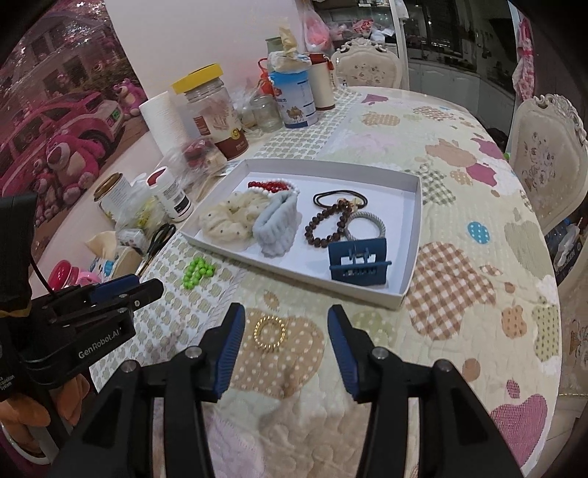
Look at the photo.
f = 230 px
**Question:** Not the pixel distance, the real one: how far is point (346,70) from point (424,258), in centimetres?
**Answer:** 142.3

**Question:** Not the pixel distance, the real one: how far is point (210,282) from point (228,175), in centimetres?
**Answer:** 21.9

**Question:** Not the pixel distance, the real one: how far is point (162,81) from point (367,185), in centimetres?
**Answer:** 57.3

**Question:** How far into the scene is point (424,258), counting from the camera, in centimetres?
**Answer:** 24.0

**Question:** the depth at point (367,185), in centimetres?
**Answer:** 34.0

**Question:** Could you estimate how far point (222,432) is from the camera, in centimetres?
**Answer:** 17.5

